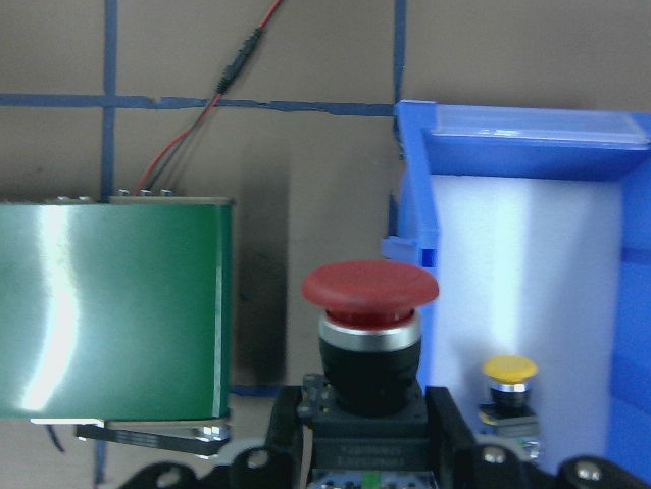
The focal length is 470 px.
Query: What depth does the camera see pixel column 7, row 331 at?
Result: Around 32.5 cm
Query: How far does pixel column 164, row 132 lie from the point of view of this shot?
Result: Around 39.0 cm
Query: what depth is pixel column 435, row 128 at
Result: Around 32.9 cm
